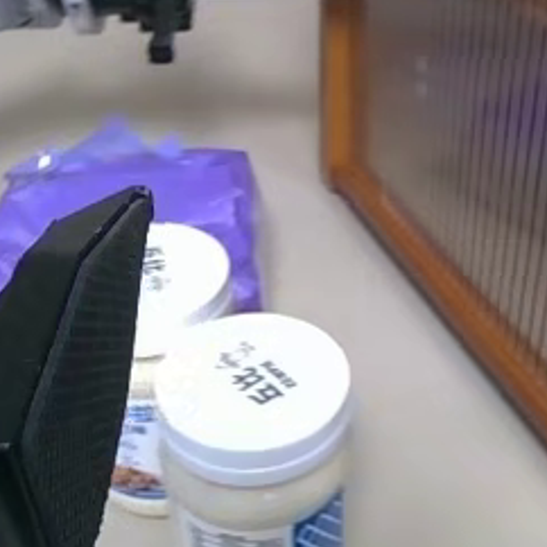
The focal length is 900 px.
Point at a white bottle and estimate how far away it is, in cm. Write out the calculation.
Pixel: (252, 392)
Endpoints: (163, 459), (344, 459)
Span in pixels = 344 − 163 = 181 px
True span ≈ 4.8 cm
Distance = focal length × true span / span in pixels = 900 × 4.8 / 181 = 23.9 cm
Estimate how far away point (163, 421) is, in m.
0.23
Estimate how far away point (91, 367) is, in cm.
8.4
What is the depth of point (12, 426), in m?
0.07
